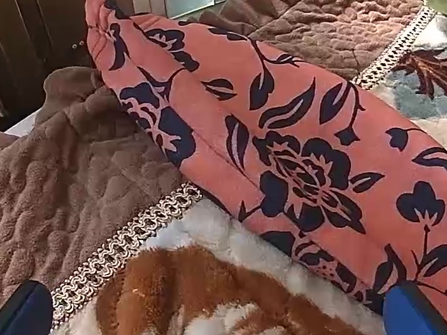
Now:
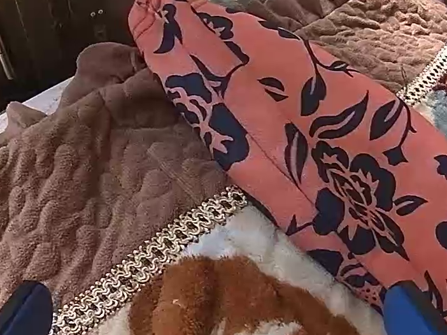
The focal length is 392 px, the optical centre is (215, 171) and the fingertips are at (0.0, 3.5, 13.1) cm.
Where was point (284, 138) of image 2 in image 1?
[225, 130]
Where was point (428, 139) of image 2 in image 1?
[379, 116]
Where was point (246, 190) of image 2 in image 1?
[198, 183]
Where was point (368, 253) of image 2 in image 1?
[318, 229]
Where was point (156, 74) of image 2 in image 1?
[112, 88]
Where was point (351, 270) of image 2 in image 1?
[304, 249]
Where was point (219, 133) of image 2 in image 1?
[168, 133]
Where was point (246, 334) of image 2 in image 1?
[204, 317]
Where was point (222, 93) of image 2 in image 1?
[167, 97]
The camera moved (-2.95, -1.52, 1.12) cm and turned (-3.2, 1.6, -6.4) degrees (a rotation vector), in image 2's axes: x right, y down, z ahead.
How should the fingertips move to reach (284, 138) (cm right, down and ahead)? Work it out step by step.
In image 1: (225, 130)
Lens distortion: small
With the camera's turn undone = (225, 130) rotated by (3.2, -1.6, 6.4) degrees = (220, 109)
Disparity in x = 220 - 284 = -64 px
Pixels from centre = 220 - 215 = 5 px
Depth = (focal length * move right - pixels from centre * move ahead) / disparity = (392 * (-2.95) - 5 * 1.12) / (-64) = (-1156.4 - 5.6) / (-64) = -1162 / (-64) = 18.2 cm
Right of the camera = (x - centre x) * depth / focal length = (284 - 215) * 18.2 / 392 = 3.2 cm
Down from the camera = (y - centre y) * depth / focal length = (138 - 171) * 18.2 / 392 = -1.5 cm
From the fingertips = (right, down, depth) - fingertips = (3.2, -1.5, 18.2) - (0.0, 3.5, 13.1) = (3.2, -5.0, 5.1) cm
Between the fingers? no
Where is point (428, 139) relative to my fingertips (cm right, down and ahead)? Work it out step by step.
In image 1: (379, 116)
Lens distortion: too large to triangulate
Estimated depth: about 19.7 cm
Right of the camera: about 12.0 cm
Down from the camera: about -1.8 cm
From the fingertips = (right, down, depth) - fingertips = (12.0, -1.8, 19.7) - (0.0, 3.5, 13.1) = (12.0, -5.3, 6.6) cm
Between the fingers? no
